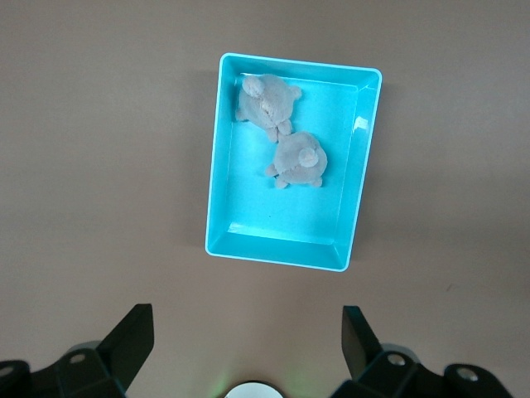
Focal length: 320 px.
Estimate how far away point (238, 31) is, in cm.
55.8
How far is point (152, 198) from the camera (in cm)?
62.9
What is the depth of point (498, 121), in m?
0.57
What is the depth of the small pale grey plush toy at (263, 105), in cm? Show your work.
Physical size ≈ 9.2 cm
Edges: (238, 99), (292, 113)
Size in pixels = √((292 - 238)² + (113 - 99)²) = 56 px
Depth = focal length × physical size / size in pixels = 320 × 9.2 / 56 = 52.6 cm
